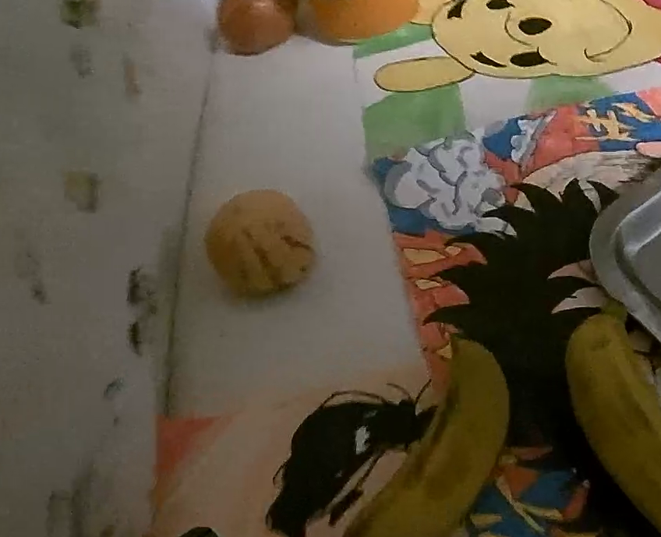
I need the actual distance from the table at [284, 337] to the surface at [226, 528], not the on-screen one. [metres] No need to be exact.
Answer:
approx 0.10 metres
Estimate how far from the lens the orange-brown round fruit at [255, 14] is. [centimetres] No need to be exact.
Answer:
The camera is 41 centimetres from the orange-brown round fruit at [255, 14].
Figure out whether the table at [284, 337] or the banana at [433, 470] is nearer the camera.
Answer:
the banana
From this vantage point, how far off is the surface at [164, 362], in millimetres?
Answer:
282 millimetres.
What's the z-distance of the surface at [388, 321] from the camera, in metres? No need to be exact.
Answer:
It's about 0.27 metres away.
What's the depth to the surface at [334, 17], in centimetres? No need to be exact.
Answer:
It's about 40 centimetres away.
